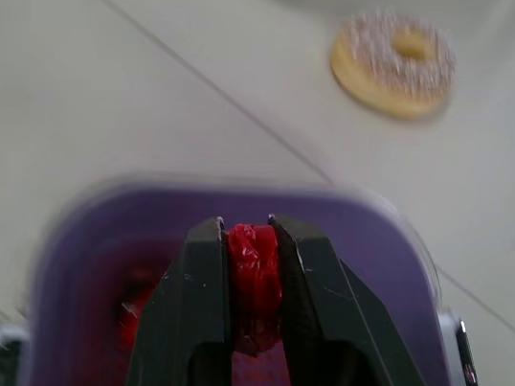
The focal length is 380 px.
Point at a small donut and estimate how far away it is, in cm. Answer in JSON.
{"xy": [391, 58], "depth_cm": 24.4}
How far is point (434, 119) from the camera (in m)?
0.268
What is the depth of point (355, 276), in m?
0.067
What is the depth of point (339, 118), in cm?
25.3
